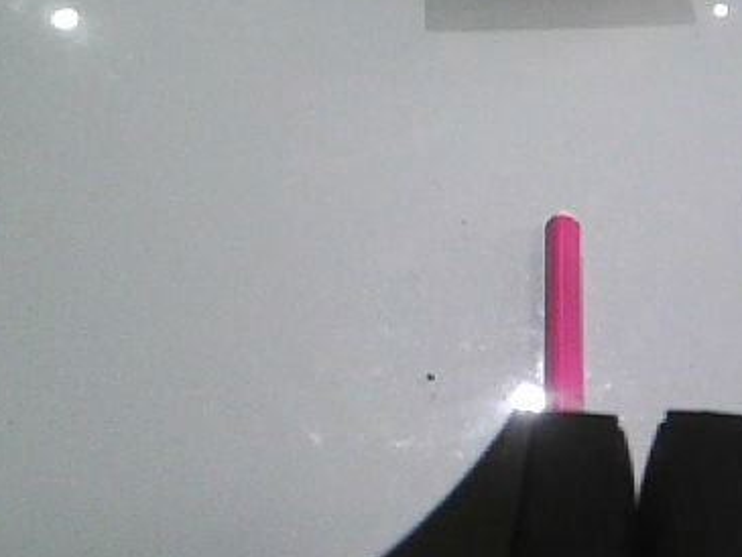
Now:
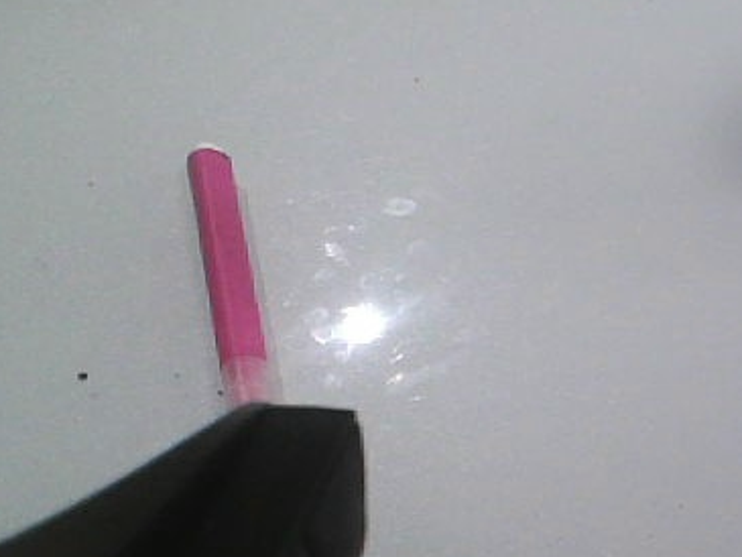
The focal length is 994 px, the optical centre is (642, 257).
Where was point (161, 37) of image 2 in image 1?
[540, 117]
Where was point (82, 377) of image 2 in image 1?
[429, 378]
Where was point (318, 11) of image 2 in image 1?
[670, 123]
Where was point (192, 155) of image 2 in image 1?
[553, 218]
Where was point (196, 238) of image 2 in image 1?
[539, 288]
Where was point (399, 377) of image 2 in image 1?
hidden
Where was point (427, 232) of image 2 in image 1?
[733, 332]
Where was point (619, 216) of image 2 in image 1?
out of view
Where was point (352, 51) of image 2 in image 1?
[693, 163]
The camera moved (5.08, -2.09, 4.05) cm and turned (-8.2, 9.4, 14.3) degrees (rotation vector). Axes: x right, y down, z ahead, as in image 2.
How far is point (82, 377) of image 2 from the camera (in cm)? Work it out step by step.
In image 1: (429, 378)
Lens distortion: small
With the camera's turn undone = (429, 378) rotated by (8.2, -9.4, -14.3) degrees = (276, 310)
Disparity in x = 276 - 82 = 194 px
Pixels from centre = 276 - 642 = -366 px
Depth = (focal length × move right - pixels from centre × move ahead) / disparity = (994 × 5.08 - (-366) × 4.05) / 194 = (5049.52 - (-1482.3)) / 194 = 6531.82 / 194 = 33.7 cm
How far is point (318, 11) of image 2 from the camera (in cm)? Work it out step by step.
In image 1: (670, 123)
Lens distortion: small
With the camera's turn undone = (670, 123) rotated by (8.2, -9.4, -14.3) degrees = (452, -9)
Disparity in x = 452 - 318 = 134 px
Pixels from centre = 452 - 642 = -190 px
Depth = (focal length × move right - pixels from centre × move ahead) / disparity = (994 × 5.08 - (-190) × 4.05) / 134 = (5049.52 - (-769.5)) / 134 = 5819.02 / 134 = 43.4 cm
